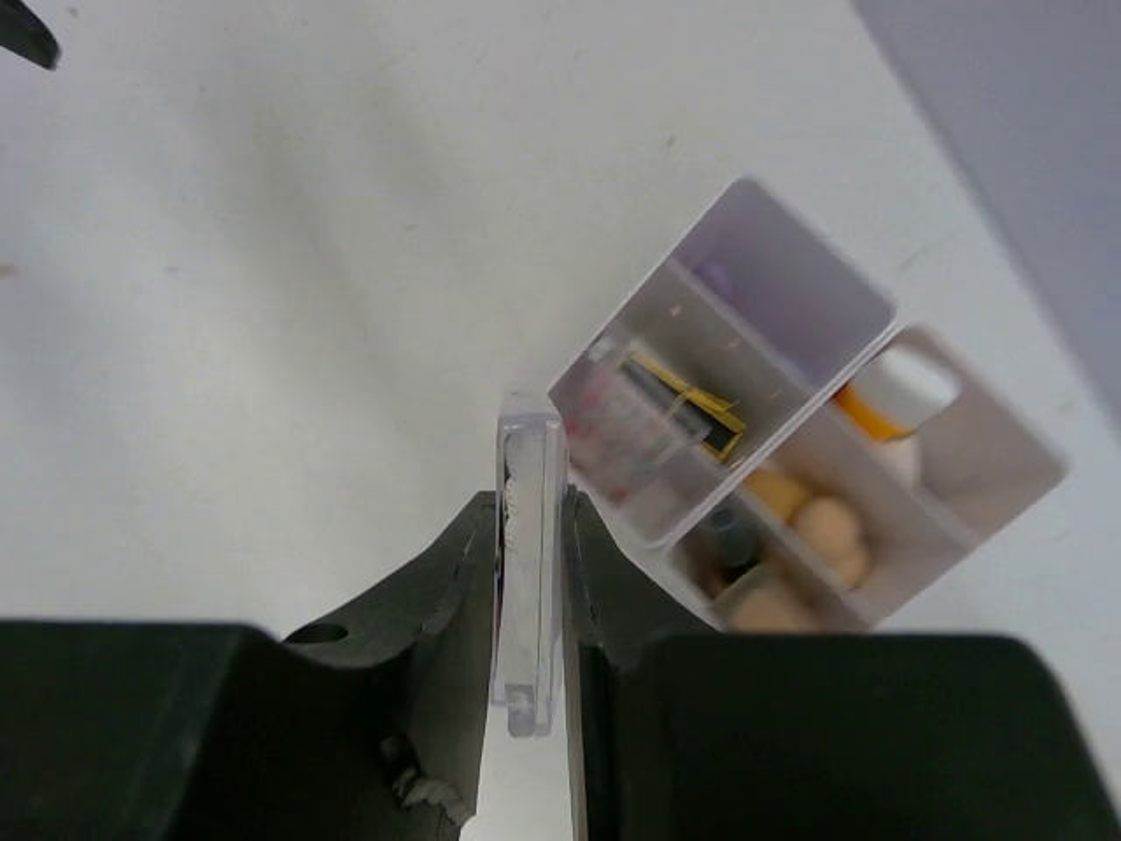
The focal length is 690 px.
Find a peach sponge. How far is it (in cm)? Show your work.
Location: (818, 526)
Endpoints: (810, 503), (865, 575)
Apparent size = √((865 - 810)² + (575 - 503)²) = 91 px
Physical size ≈ 4.5 cm
Depth = focal length · physical size / apparent size = 690 · 4.5 / 91 = 34.1 cm
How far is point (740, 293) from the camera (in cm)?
34.5
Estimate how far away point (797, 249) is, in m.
0.307
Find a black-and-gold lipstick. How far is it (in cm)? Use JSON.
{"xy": [692, 409], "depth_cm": 35.9}
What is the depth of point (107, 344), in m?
0.407
